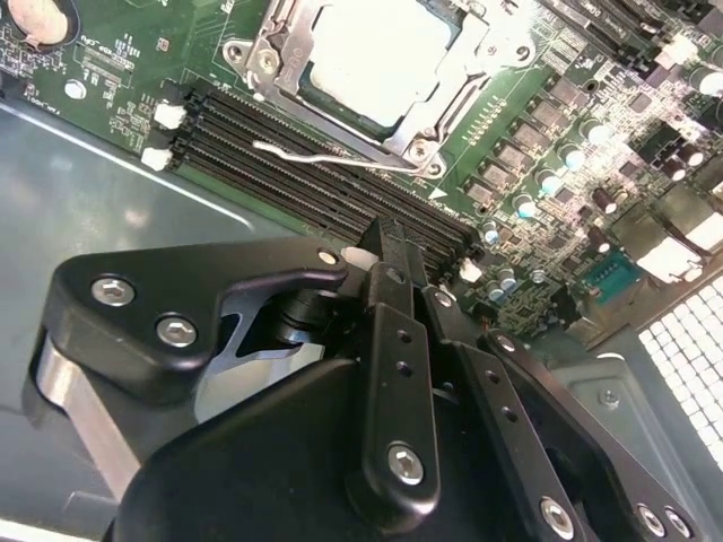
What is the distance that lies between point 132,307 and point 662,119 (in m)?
0.207

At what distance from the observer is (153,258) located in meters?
0.081

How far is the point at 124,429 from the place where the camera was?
6.3 centimetres

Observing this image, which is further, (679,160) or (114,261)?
(679,160)

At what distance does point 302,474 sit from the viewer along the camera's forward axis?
2.43 inches

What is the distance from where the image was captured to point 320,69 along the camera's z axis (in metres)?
0.167

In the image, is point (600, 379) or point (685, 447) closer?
point (685, 447)

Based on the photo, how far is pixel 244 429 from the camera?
0.210ft

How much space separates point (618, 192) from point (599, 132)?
0.037 metres

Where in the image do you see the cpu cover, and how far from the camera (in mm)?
(456, 108), 177 mm

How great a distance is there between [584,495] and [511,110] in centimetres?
14.6

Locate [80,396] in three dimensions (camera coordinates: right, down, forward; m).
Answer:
(-0.043, 0.020, 0.068)

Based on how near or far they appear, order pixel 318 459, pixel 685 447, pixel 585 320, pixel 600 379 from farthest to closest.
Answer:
pixel 585 320 > pixel 600 379 > pixel 685 447 > pixel 318 459

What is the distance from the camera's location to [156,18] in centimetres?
16.5

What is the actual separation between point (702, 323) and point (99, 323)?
0.216 meters

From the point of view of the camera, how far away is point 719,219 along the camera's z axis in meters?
0.179

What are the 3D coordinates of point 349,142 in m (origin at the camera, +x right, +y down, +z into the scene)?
(-0.004, -0.054, 0.191)

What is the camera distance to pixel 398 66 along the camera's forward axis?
0.165 m
